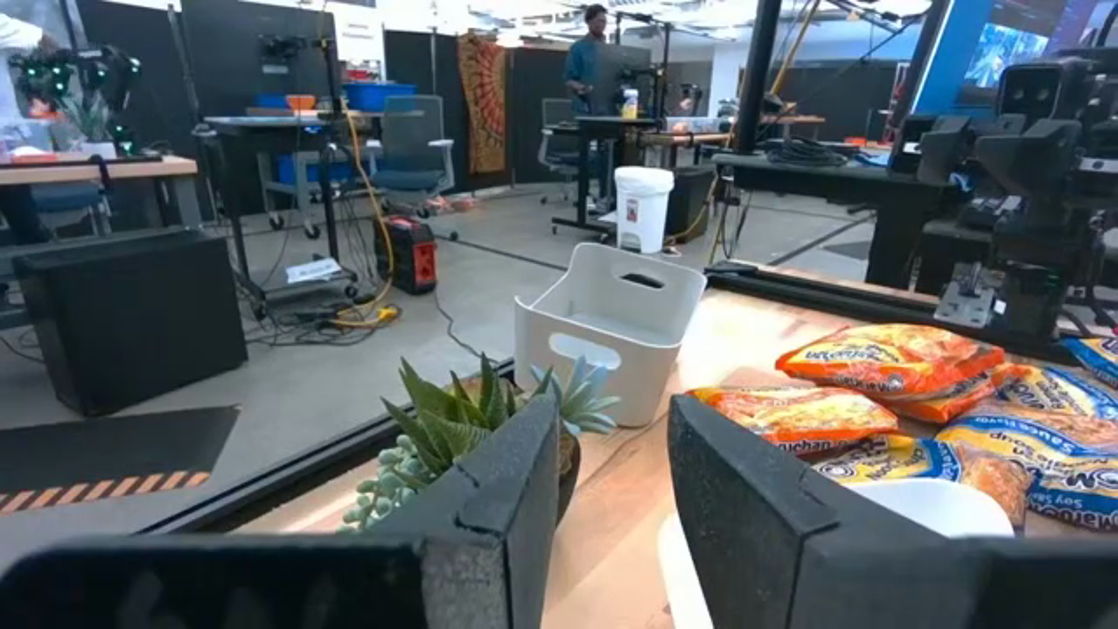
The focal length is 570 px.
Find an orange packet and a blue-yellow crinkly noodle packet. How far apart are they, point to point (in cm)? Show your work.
Orange packet: pixel (898, 360), depth: about 44.8 cm
Blue-yellow crinkly noodle packet: pixel (1061, 444), depth: about 39.3 cm
Difference across the image: about 9.9 cm
Depth difference = 44.8 - 39.3 = 5.5 cm
Straight-line distance = sqrt(difference across the image^2 + depth difference^2) = sqrt(9.9^2 + 5.5^2) = 11.3 cm
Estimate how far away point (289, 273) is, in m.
3.095
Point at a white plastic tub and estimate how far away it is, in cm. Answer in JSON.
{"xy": [612, 315], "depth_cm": 61.4}
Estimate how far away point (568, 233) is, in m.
4.666
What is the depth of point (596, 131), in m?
4.406
